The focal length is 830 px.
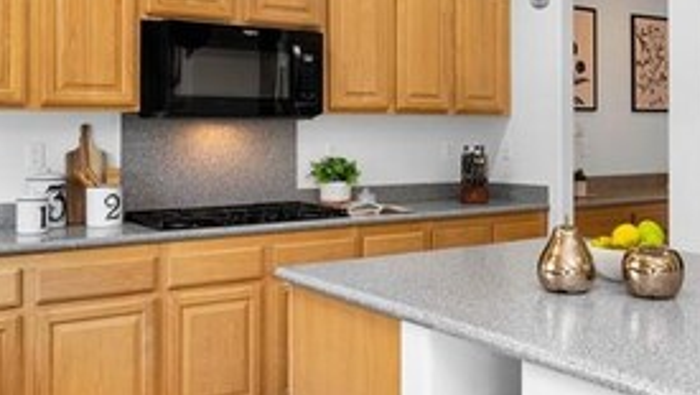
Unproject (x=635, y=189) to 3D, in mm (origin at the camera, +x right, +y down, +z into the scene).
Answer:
(1945, -53, 5525)

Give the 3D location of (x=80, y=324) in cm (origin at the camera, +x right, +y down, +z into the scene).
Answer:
(-99, 46, 325)

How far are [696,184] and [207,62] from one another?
2.25 m

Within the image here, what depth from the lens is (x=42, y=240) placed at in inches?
126

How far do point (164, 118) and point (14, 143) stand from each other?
612 mm

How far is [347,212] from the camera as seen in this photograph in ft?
13.1

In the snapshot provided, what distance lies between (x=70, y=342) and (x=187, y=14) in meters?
1.42

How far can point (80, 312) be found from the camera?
3.25 meters

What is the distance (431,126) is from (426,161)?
204mm

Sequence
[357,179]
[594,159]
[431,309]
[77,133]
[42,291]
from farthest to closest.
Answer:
[594,159] → [357,179] → [77,133] → [42,291] → [431,309]

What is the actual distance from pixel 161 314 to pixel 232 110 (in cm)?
94

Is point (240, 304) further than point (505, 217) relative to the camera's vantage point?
No

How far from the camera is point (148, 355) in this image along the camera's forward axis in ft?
11.1

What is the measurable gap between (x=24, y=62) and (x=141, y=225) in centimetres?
80

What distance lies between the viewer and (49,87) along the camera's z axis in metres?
3.38

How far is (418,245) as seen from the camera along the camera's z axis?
13.1 feet

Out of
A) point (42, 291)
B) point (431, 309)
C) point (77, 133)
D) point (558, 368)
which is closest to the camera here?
point (558, 368)

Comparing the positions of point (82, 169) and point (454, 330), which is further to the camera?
point (82, 169)

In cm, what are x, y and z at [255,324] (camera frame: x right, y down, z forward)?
(-38, 52, 360)

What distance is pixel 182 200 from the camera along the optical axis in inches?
157

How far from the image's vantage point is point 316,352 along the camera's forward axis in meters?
2.24

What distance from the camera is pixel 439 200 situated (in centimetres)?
470

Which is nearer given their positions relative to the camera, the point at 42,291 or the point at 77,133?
the point at 42,291
